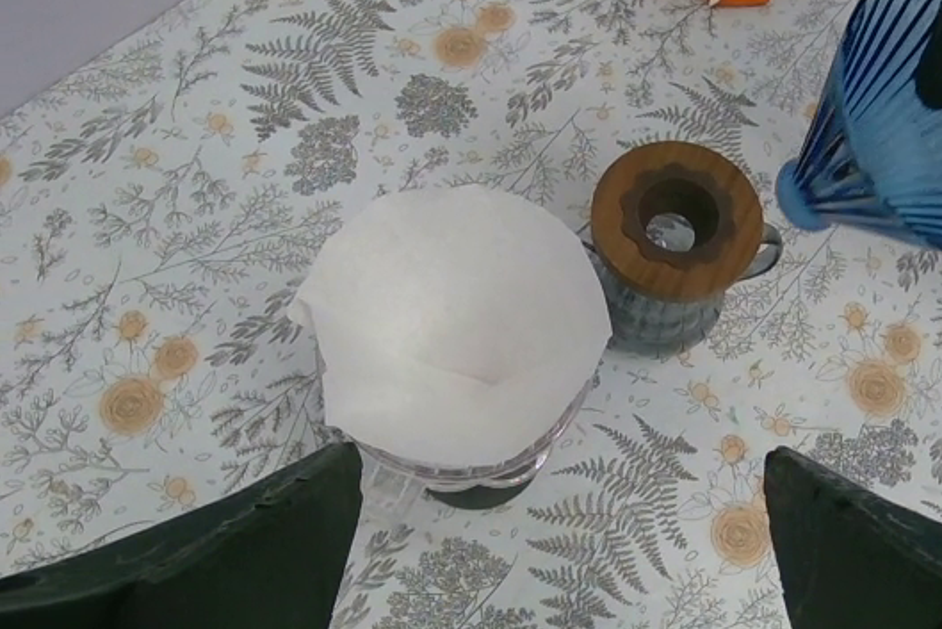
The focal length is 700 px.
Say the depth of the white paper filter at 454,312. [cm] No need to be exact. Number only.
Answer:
26
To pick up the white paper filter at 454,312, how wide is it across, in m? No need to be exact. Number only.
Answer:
0.10
